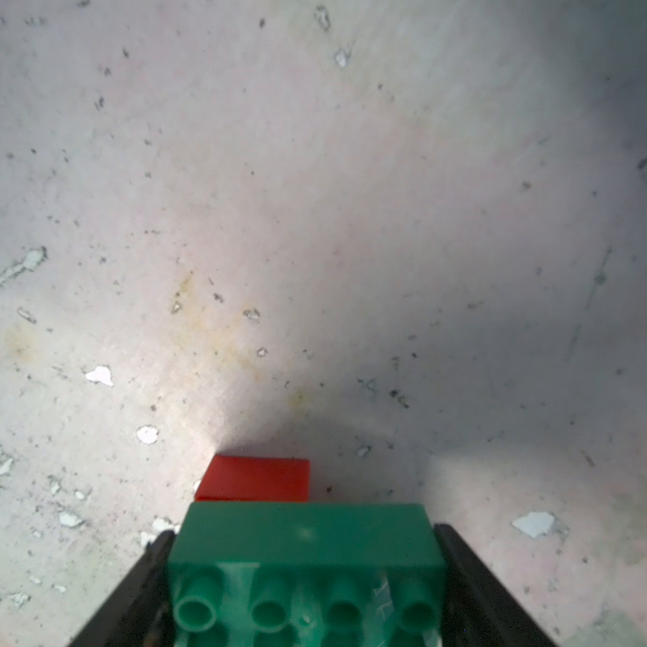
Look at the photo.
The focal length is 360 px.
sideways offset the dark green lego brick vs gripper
0.3 cm to the left
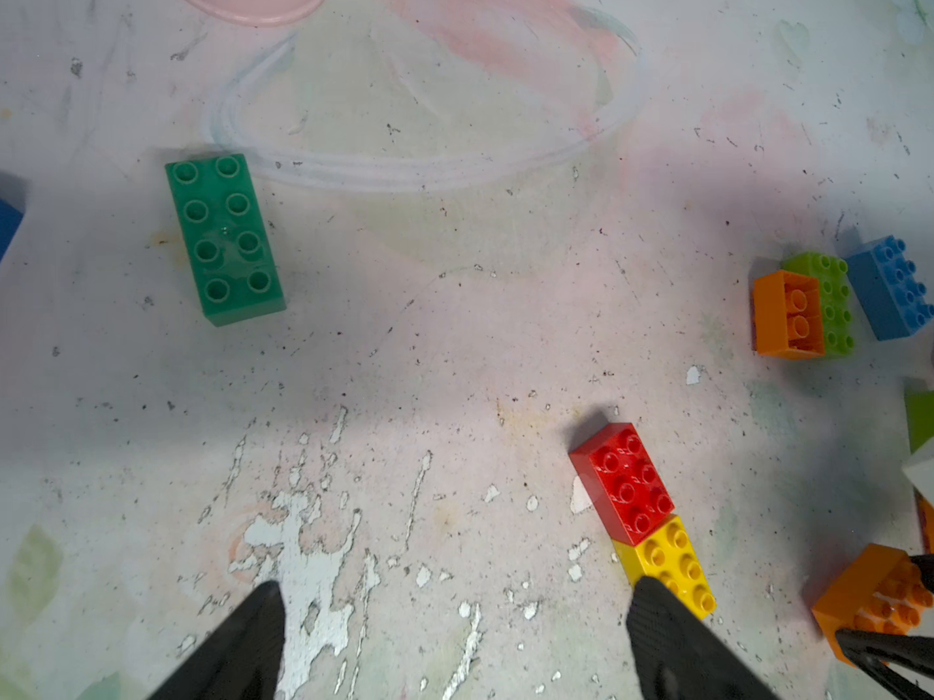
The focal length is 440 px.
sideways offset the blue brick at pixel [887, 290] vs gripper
29.8 cm to the right
